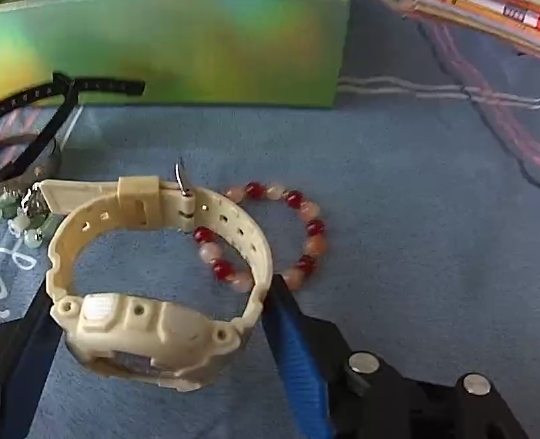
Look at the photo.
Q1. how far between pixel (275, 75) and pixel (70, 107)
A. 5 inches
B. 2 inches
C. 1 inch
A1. A.

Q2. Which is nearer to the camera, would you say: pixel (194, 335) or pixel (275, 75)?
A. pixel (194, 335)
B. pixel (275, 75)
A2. A.

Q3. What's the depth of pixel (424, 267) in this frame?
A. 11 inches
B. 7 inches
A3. B.

